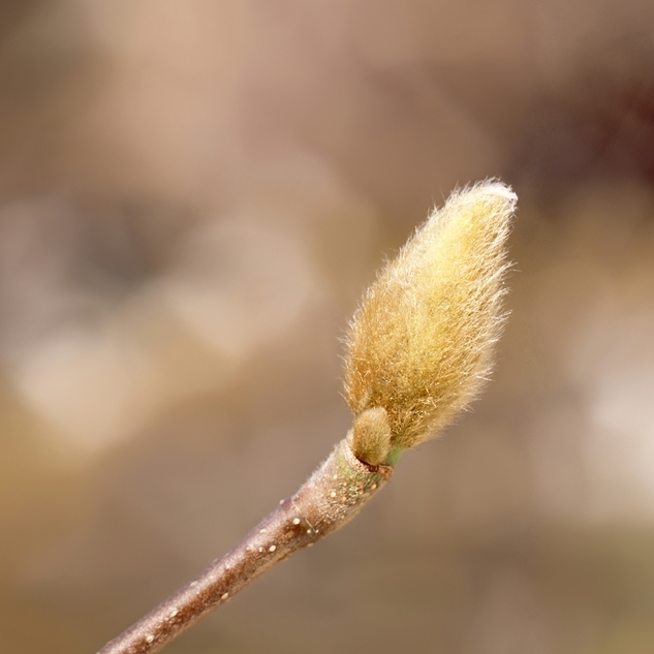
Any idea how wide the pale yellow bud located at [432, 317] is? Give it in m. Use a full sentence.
The span of the pale yellow bud located at [432, 317] from edge to edge is 0.012 meters.
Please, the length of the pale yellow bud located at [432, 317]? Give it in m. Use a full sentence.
The object referred to as the pale yellow bud located at [432, 317] is roughly 0.026 meters long.
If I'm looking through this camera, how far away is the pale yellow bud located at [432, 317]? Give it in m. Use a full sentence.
The range from the camera to the pale yellow bud located at [432, 317] is 0.095 meters.
